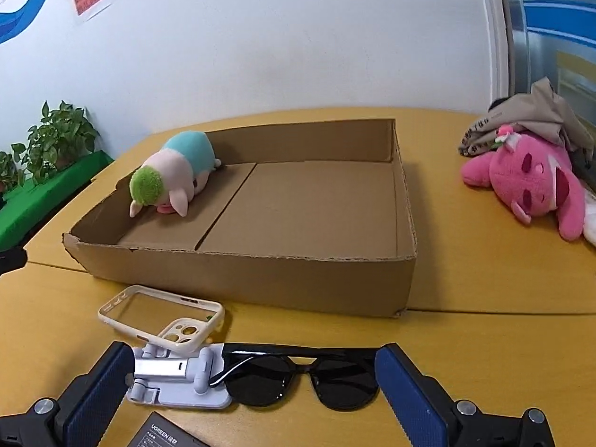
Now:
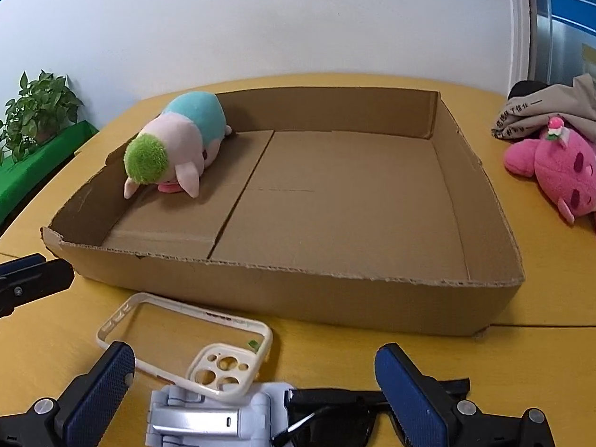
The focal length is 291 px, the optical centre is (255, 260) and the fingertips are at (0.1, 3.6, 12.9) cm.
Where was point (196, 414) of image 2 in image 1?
[159, 362]
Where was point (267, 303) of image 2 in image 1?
[225, 288]
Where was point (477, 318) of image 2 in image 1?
[391, 297]
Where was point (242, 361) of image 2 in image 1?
[200, 329]
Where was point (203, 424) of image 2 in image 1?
[163, 369]
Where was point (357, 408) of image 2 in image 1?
[277, 362]
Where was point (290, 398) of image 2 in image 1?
[226, 350]
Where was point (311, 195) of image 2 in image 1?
[275, 213]
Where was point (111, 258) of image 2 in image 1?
[112, 255]
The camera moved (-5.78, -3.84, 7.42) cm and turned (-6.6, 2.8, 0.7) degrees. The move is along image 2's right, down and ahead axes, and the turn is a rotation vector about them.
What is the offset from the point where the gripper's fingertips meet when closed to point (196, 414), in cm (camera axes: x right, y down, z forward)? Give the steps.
Same point in image 1: (159, 362)
Lens distortion: too large to triangulate
Estimated depth ≈ 17.2 cm
Right of the camera ≈ -3.9 cm
Down from the camera ≈ 10.3 cm
Offset = (right, down, depth) - fingertips = (-3.9, 10.3, 17.2) - (0.1, 3.6, 12.9) = (-4.0, 6.7, 4.3) cm
Would closing now pinch that exact spot? no
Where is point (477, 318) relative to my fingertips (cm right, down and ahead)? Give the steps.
Same point in image 1: (391, 297)
Lens distortion: too large to triangulate
Estimated depth ≈ 15.6 cm
Right of the camera ≈ 15.6 cm
Down from the camera ≈ 4.1 cm
Offset = (right, down, depth) - fingertips = (15.6, 4.1, 15.6) - (0.1, 3.6, 12.9) = (15.5, 0.5, 2.7) cm
Would closing now pinch that exact spot? no
